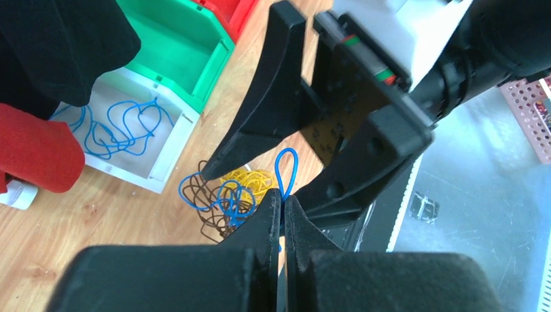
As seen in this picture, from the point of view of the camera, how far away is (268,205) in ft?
0.391

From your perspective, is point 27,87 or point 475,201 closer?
point 27,87

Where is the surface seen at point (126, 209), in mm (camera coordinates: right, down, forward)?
(-201, 73, 399)

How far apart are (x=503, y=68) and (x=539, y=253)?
62.7 centimetres

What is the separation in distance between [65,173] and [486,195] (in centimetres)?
66.5

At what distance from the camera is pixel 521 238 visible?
0.553 meters

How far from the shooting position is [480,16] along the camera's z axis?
0.140m

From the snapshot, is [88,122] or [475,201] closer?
[88,122]

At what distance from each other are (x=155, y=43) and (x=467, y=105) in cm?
58.3

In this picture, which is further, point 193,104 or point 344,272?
point 193,104

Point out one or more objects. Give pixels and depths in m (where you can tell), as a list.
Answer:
- red cloth [24,151]: 0.220 m
- green bin [187,43]: 0.456 m
- blue cable [287,169]
- yellow cable [254,179]
- white bin [170,148]: 0.387 m
- black cloth [51,36]: 0.192 m

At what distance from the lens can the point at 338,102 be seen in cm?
15.2

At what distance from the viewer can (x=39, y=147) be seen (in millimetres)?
233

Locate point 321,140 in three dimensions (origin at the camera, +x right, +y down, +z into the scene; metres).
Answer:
(0.031, -0.010, 0.193)

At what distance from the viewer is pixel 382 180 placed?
13.8 centimetres

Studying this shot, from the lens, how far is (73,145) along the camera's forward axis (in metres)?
0.280

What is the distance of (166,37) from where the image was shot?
0.450m

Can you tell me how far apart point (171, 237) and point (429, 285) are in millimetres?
419
